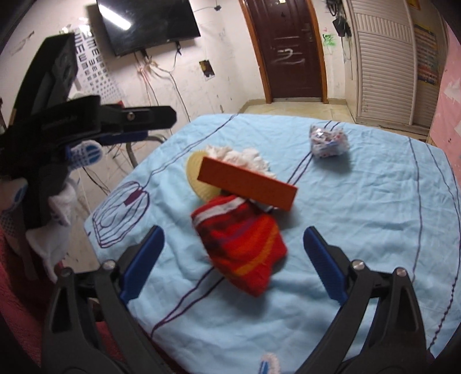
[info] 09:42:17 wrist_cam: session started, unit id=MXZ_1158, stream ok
Q1. What would the orange box @ (247, 182) measure tip to tip?
A1. 89 millimeters

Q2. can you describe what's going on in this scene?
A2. a gripper with two dark fingers is reaching over a surface covered with a light blue cloth that has dark line patterns on it. a small pile of things sits in front of it, including a red and orange crumpled item and a reddish-brown block, with a crumpled silvery item further back. behind that there's a pale wall with a screen on it, a brown door and a louvered white door.

Q3. To grasp the orange box @ (247, 182), what opening width is needed?
A3. 25 millimeters

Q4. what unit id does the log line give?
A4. MXZ_1158

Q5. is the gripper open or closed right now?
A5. it's open

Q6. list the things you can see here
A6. a light blue cloth, a red and orange crumpled item, a reddish-brown block, something round and yellowish, a crumpled white item, a crumpled silvery item, a wall-mounted screen, a brown door, a louvered door and the dark gripper fingers.

